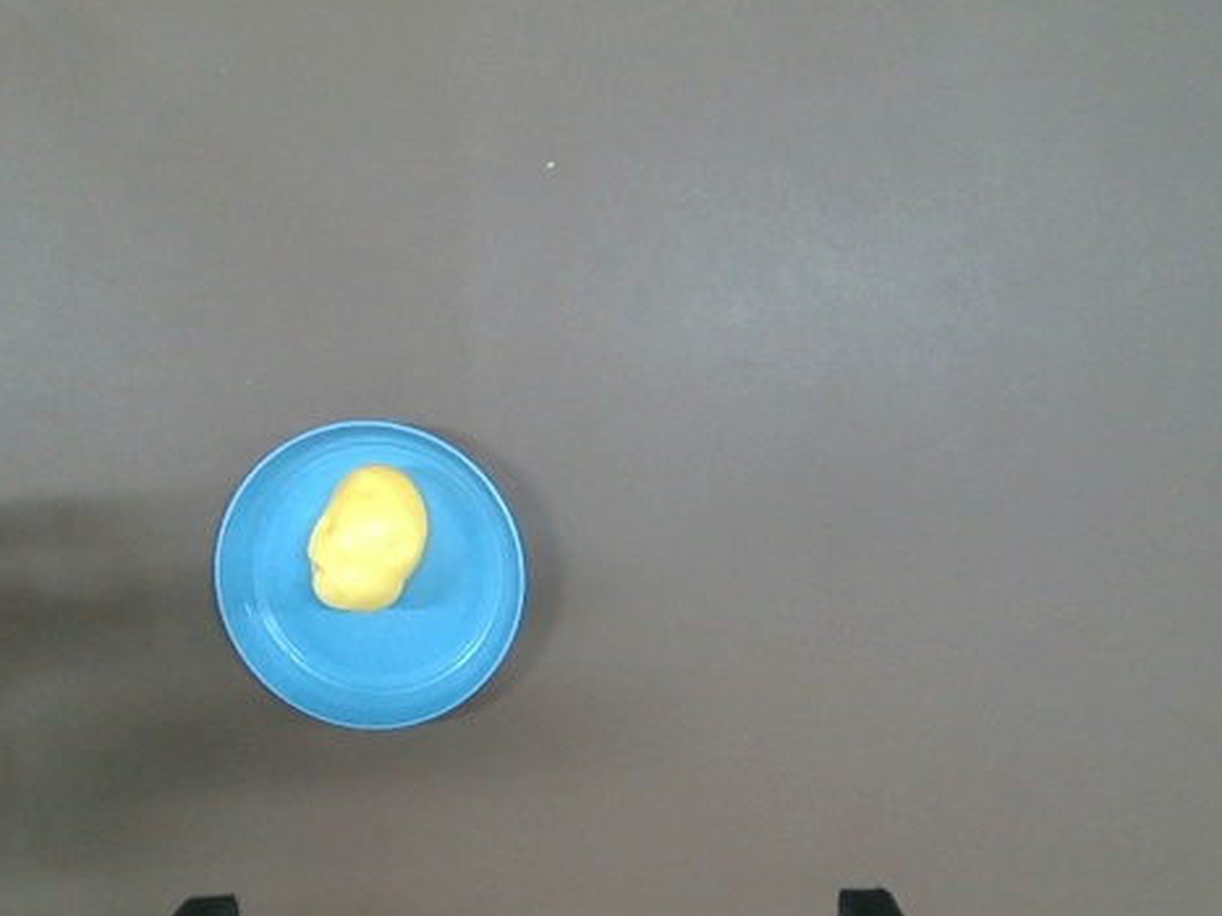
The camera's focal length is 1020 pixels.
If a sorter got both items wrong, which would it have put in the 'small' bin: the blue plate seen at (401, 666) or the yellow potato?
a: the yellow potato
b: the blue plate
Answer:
b
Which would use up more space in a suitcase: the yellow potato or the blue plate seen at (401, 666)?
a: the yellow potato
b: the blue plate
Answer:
b
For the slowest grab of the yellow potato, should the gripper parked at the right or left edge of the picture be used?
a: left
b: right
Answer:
b
